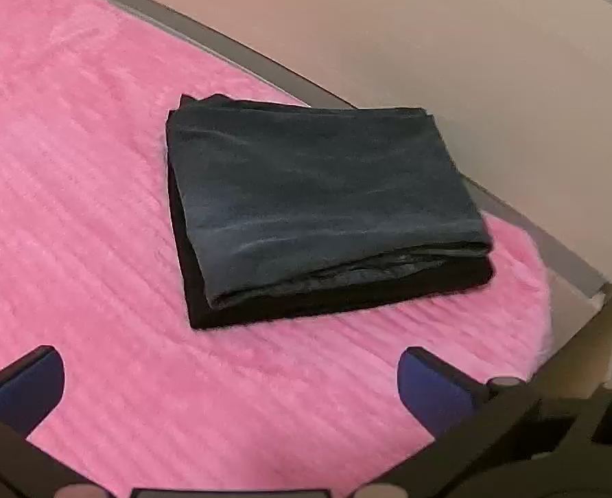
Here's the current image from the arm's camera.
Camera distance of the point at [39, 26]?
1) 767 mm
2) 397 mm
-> 1
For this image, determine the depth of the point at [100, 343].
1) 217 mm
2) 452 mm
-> 2
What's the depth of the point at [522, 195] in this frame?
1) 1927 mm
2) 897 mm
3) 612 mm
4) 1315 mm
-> 3
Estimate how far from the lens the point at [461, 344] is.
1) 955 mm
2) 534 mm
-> 2
